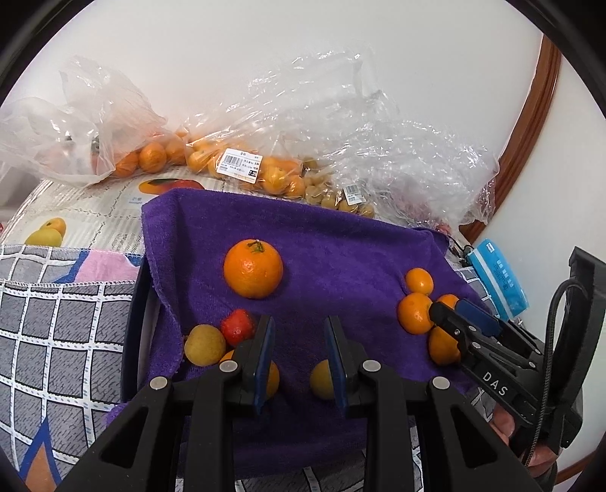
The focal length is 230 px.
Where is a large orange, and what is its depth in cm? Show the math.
Location: (252, 268)
Opposite edges: (223, 269), (283, 269)
Size in pixels = 283 - 223 = 60 px
Actual size ≈ 4.2 cm
Depth = focal length × actual size / size in pixels = 230 × 4.2 / 60 = 16.1 cm
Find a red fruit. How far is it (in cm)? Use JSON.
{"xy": [238, 327], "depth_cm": 12.7}
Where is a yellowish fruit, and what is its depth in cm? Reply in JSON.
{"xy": [204, 344], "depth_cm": 11.6}
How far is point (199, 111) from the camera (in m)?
0.266
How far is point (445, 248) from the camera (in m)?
0.323
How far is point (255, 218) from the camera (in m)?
0.212
